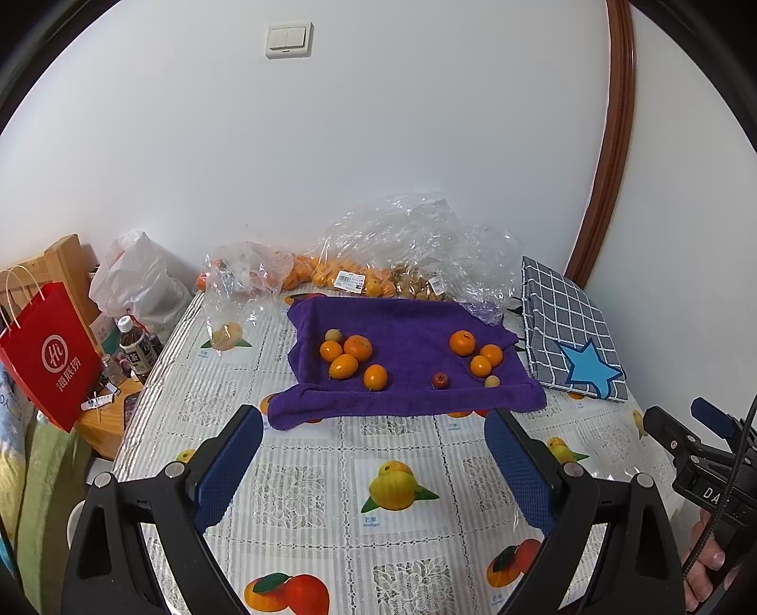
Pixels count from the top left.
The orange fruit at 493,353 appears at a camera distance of 44 cm.
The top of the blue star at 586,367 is 3 cm above the table.
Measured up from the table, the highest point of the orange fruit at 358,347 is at 3 cm.
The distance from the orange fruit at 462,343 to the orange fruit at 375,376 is 16 cm.
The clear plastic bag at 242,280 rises 9 cm from the table.
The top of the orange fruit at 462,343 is 4 cm above the table.
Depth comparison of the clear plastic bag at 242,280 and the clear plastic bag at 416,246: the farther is the clear plastic bag at 416,246.
